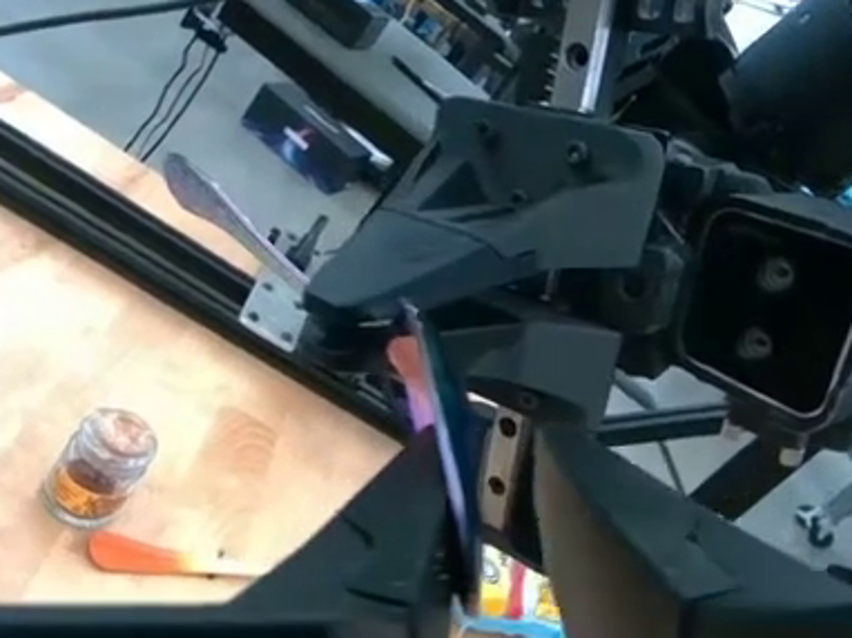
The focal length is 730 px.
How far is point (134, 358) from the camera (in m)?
0.488
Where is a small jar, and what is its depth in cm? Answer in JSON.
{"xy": [108, 456], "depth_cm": 35.5}
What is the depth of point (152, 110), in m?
2.707
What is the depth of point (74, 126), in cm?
65.0
